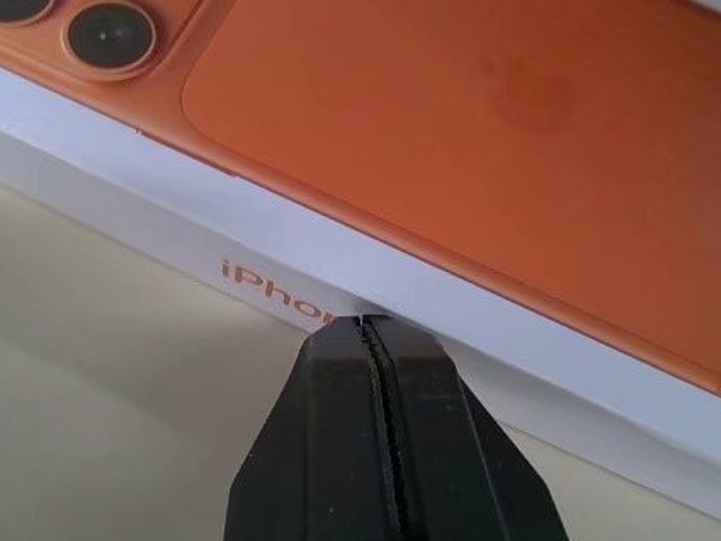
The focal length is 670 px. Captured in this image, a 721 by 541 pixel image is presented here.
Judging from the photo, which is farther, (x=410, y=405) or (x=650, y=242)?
(x=650, y=242)

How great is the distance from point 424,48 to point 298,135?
0.086 ft

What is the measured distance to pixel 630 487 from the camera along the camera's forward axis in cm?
11.6

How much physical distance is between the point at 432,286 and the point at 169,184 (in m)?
0.04

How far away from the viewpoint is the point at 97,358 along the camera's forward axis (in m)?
0.10

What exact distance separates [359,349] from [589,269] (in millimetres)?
39

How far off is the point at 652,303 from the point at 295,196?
5.2 cm

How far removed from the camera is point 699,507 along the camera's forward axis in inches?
4.49

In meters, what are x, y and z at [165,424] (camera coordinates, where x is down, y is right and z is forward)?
(0.024, -0.030, 0.102)

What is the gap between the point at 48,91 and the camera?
93 mm

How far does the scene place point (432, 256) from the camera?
0.09m

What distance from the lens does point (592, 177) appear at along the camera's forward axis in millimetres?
104

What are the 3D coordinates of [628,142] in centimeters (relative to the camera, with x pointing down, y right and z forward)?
(-2.0, 4.1, 10.8)

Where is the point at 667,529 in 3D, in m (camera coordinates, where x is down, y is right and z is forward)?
(0.043, 0.051, 0.115)

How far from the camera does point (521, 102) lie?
10.6 cm

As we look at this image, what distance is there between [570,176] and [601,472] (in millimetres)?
50

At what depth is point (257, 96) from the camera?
0.10 metres

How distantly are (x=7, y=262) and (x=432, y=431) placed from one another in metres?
0.08

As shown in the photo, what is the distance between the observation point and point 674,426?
9.1cm

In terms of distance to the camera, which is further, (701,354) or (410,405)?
(701,354)
